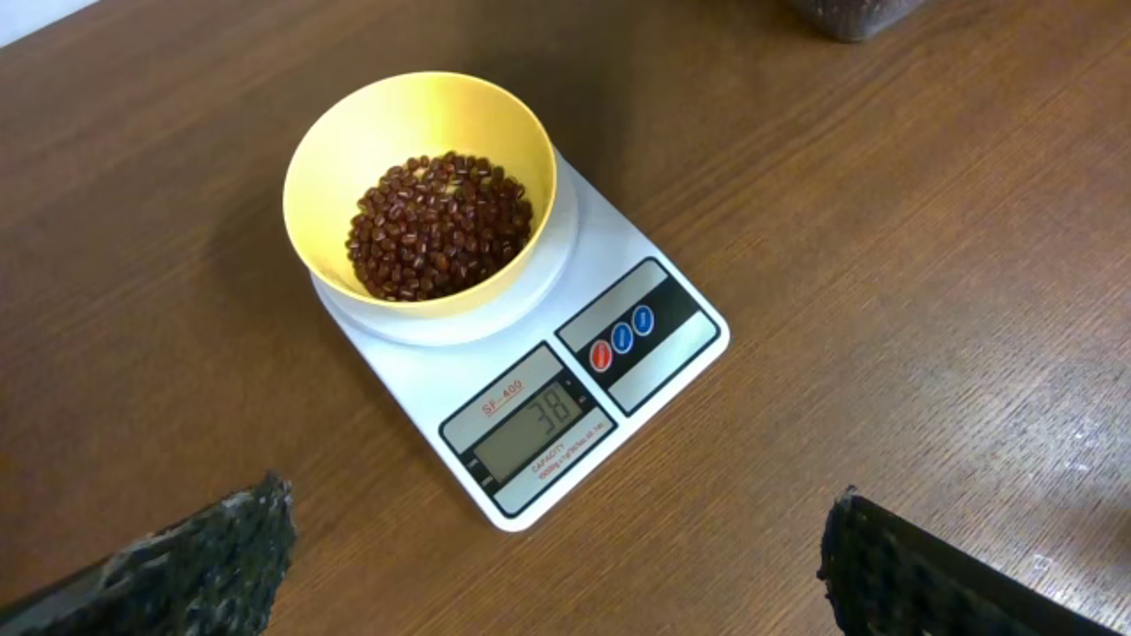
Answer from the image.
Prompt: What's the actual width across the pale yellow bowl? [inches]
Response: 4.6in

Prompt: Report the depth value at the pale yellow bowl. [inches]
Response: 11.2in

